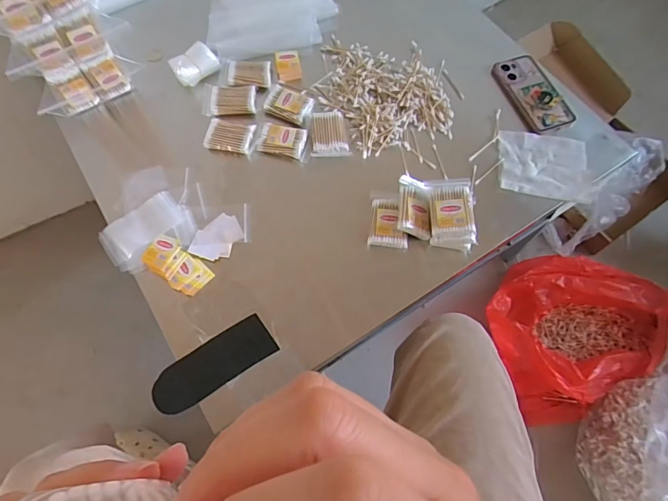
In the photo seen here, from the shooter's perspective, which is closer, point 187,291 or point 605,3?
point 187,291

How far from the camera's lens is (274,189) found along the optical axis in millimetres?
681

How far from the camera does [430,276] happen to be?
2.081 feet

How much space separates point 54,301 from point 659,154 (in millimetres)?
1514

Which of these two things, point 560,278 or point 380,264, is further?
point 560,278

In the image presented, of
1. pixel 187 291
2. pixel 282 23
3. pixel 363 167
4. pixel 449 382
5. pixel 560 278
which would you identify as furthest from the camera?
pixel 560 278

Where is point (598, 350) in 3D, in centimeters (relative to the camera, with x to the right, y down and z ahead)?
(59.9, 22.8, 98.6)

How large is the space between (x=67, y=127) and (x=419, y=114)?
59.2 cm

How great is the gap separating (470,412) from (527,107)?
0.512 m

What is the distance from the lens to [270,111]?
72.9 centimetres

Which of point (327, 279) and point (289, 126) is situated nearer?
point (327, 279)

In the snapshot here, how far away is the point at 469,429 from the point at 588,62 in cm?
114.8

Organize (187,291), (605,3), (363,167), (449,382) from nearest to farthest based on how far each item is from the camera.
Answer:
(449,382)
(187,291)
(363,167)
(605,3)

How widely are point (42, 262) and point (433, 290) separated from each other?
1.012 metres

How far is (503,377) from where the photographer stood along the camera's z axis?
0.565 meters

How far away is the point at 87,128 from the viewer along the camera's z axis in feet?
2.449

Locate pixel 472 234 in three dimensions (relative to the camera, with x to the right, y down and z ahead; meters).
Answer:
(0.195, -0.023, 0.611)

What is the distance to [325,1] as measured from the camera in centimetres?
80.9

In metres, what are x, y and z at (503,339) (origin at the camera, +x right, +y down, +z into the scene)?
(0.376, 0.198, 0.965)

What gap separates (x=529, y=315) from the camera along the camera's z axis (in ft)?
3.288

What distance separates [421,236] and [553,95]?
350 mm

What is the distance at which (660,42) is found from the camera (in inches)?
54.18

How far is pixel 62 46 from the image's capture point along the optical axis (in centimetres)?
64.4
